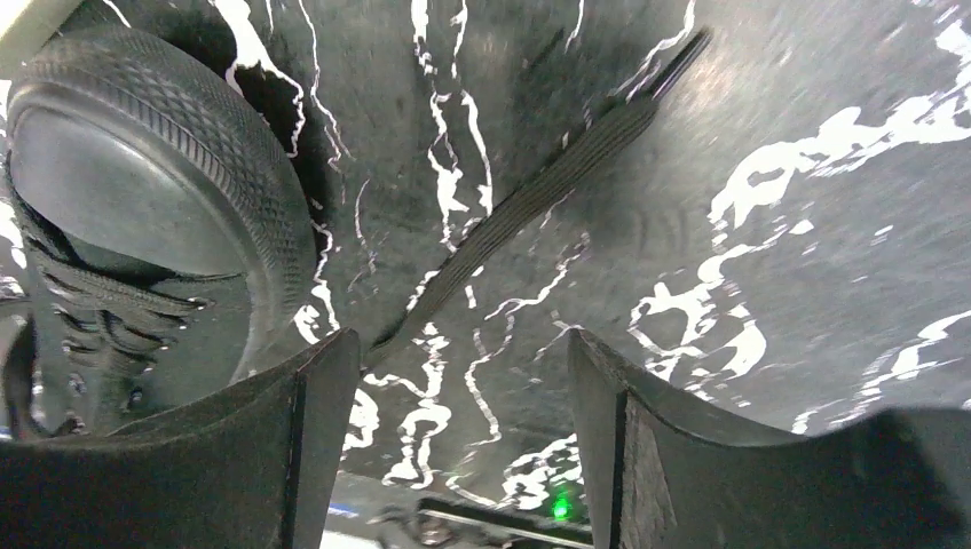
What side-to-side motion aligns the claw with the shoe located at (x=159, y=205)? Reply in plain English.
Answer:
For the shoe located at (x=159, y=205): 75 millimeters to the left.
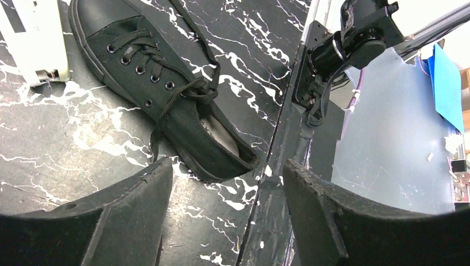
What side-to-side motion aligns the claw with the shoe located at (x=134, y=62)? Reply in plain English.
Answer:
For the shoe located at (x=134, y=62): 93 millimeters to the left.
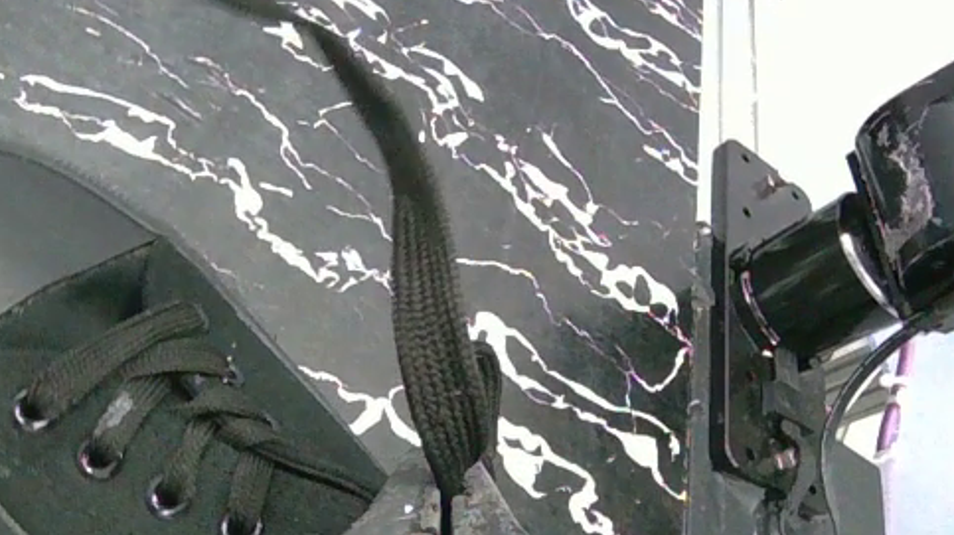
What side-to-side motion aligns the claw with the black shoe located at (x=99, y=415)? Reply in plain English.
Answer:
For the black shoe located at (x=99, y=415): 72 millimeters to the left.
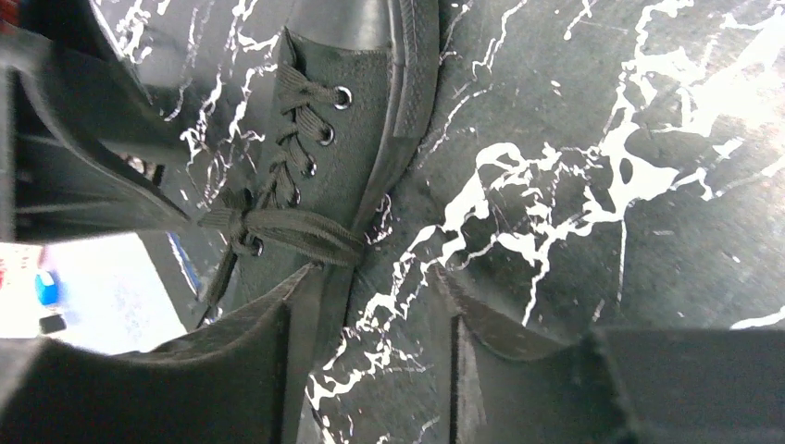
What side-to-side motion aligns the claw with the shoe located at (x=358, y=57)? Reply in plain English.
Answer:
For the shoe located at (x=358, y=57): 5 millimeters to the left.
